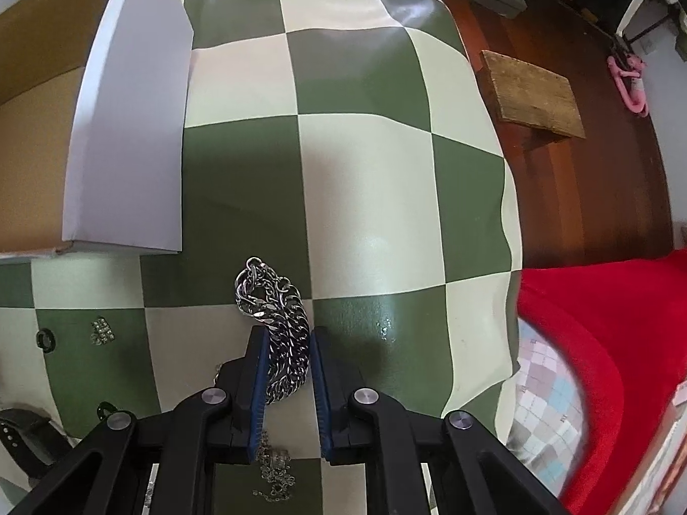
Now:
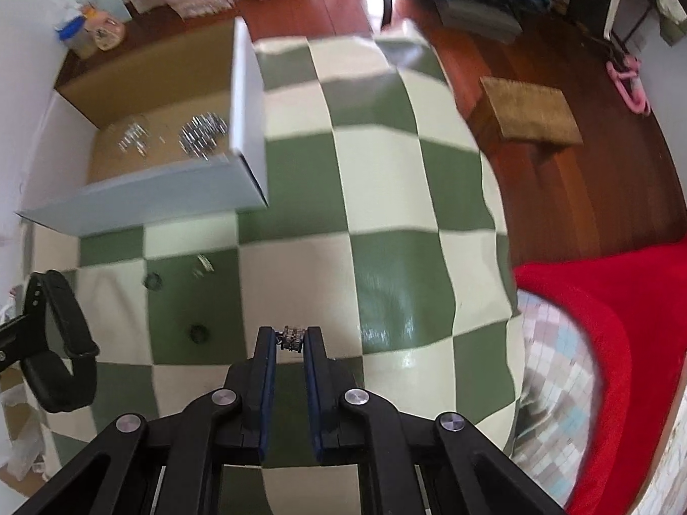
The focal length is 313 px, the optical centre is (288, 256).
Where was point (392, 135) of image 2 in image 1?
[390, 130]
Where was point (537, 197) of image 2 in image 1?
[525, 184]
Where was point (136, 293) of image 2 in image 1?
[30, 352]
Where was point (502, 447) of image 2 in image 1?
hidden
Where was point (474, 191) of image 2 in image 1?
[492, 215]
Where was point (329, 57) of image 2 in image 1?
[304, 2]
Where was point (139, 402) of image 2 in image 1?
hidden
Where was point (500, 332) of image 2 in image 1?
[494, 394]
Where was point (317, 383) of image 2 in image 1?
on the gripper
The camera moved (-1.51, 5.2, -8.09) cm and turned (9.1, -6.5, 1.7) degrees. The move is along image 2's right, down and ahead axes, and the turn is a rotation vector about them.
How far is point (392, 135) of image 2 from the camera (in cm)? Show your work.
Match in image 1: (390, 130)
Lens distortion: too large to triangulate
Depth ≈ 21.8 cm
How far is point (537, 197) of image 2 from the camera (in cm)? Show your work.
Match in image 1: (525, 184)
Lens distortion: too large to triangulate
Depth ≈ 64.4 cm
